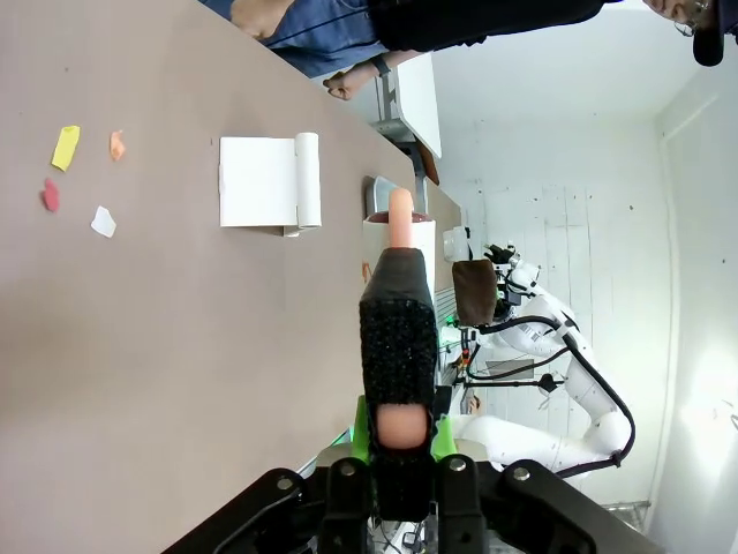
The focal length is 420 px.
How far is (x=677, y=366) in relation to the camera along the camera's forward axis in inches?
122.26

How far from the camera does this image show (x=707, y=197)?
2424 mm

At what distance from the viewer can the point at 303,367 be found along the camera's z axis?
0.589m

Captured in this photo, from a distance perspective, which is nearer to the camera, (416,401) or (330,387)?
(416,401)

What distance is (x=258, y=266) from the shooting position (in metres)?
0.500

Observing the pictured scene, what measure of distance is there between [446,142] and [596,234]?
171.4 centimetres

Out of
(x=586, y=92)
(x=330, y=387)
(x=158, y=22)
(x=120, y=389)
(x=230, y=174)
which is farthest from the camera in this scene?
(x=586, y=92)

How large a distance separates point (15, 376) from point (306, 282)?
0.433 metres

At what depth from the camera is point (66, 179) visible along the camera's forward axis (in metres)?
0.257

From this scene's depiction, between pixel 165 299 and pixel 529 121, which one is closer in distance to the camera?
pixel 165 299

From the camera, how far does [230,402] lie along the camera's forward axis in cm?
43.3

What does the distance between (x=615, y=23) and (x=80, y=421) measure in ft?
10.435

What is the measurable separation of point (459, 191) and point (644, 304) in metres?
2.107

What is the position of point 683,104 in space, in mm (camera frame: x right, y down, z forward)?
(2601, -1478, 2537)

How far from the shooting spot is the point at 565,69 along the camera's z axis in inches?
108.28

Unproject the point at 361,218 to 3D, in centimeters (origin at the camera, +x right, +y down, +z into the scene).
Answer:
(-1.5, -12.7, 82.1)

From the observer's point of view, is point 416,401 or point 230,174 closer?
point 416,401

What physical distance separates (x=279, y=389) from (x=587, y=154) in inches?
152.55

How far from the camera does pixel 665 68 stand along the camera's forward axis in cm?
231.3

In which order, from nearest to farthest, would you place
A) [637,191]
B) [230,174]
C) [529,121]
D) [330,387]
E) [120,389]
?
[120,389]
[230,174]
[330,387]
[637,191]
[529,121]

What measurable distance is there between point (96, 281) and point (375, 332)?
0.962ft

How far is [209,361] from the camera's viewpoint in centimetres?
40.9

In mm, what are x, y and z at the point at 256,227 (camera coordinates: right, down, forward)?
(-138, -68, 501)
